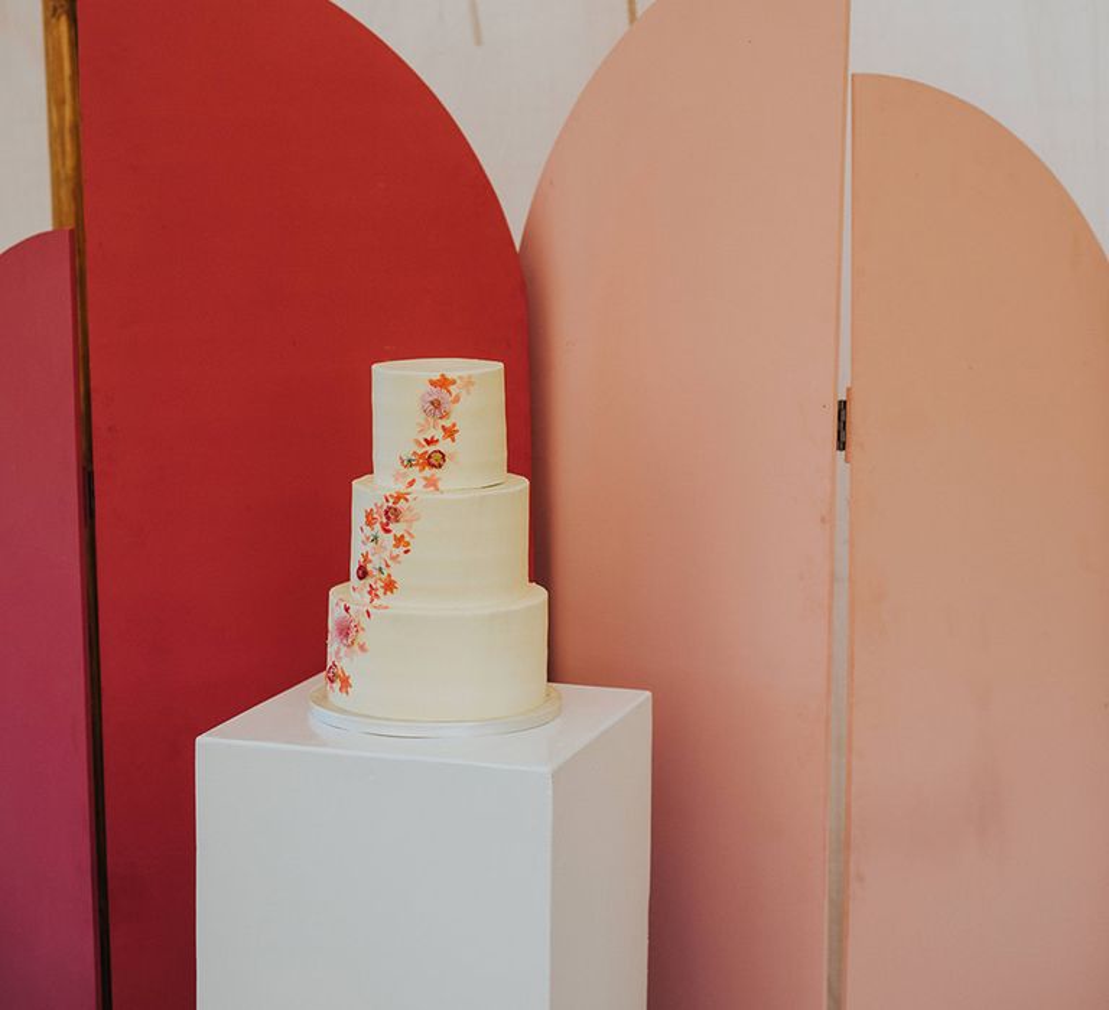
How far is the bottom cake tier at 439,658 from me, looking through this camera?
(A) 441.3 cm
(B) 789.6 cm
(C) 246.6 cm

(C) 246.6 cm

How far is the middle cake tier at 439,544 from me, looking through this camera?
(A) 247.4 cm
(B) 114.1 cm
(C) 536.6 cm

(A) 247.4 cm

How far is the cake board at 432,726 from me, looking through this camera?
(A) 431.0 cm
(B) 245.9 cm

(B) 245.9 cm

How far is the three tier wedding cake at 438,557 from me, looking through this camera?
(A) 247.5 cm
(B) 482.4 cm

(A) 247.5 cm

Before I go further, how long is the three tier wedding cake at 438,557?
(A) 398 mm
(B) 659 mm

(A) 398 mm

